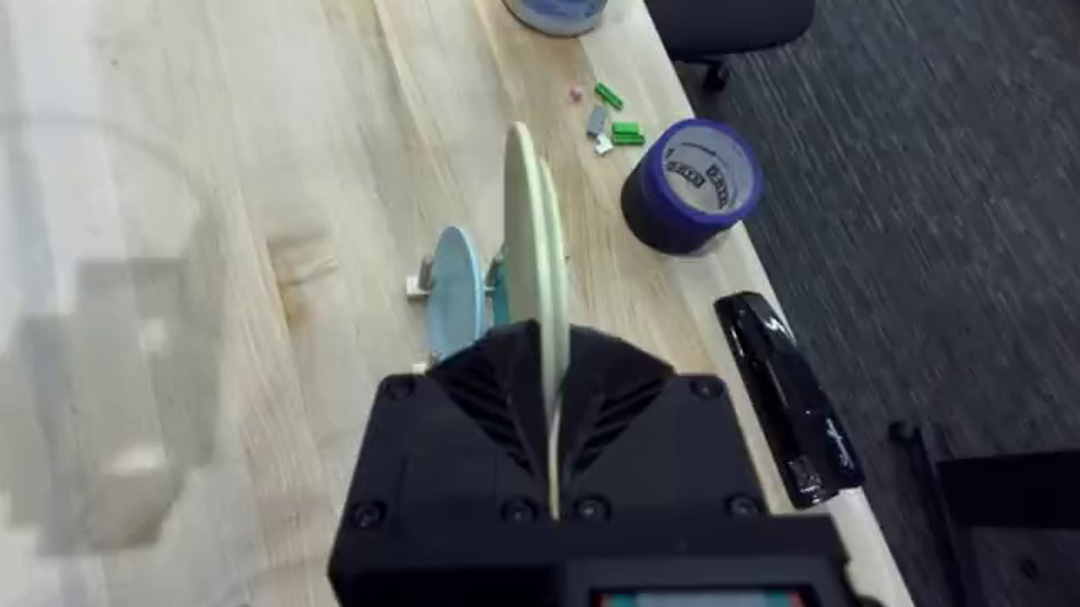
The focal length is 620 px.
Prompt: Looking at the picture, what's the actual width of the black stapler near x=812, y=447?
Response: 58 millimetres

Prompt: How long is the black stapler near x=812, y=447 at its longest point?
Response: 170 millimetres

